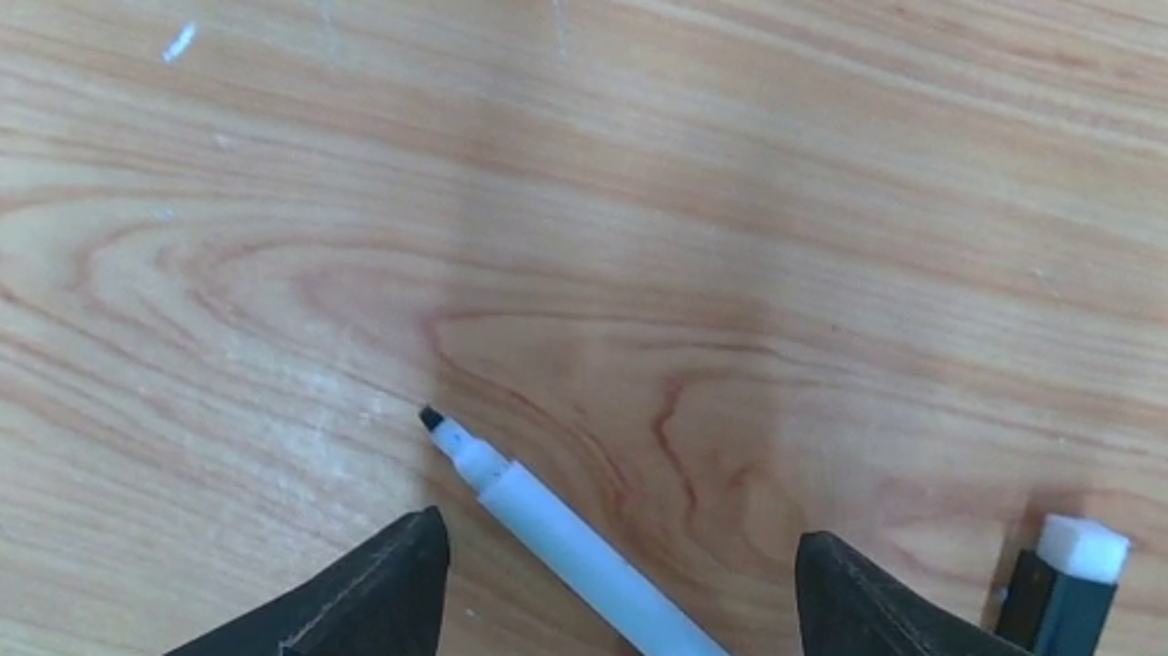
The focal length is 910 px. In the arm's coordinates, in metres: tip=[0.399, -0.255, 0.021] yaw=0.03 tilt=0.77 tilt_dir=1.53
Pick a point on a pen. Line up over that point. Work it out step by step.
Pen: at (545, 525)
Going straight down, the gripper lands at: (618, 546)
Offset right in the image ≈ -0.012 m
Offset up in the image ≈ 0.003 m
Image right, in the arm's axes = (cos(yaw), sin(yaw)) = (cos(0.03), sin(0.03)) = (1.000, 0.030)
Image up, in the arm's axes = (-sin(yaw), cos(yaw)) = (-0.030, 1.000)
Move = offset right × image right + offset up × image up = -0.012 × (1.000, 0.030) + 0.003 × (-0.030, 1.000) = (-0.012, 0.003) m
Target = tip + move = (0.399, -0.255) + (-0.012, 0.003) = (0.387, -0.252) m
Length of the move = √((-0.012)² + 0.003²) = 0.012 m
Already lined up (within 0.02 m)? 0.012 < 0.02, so yes
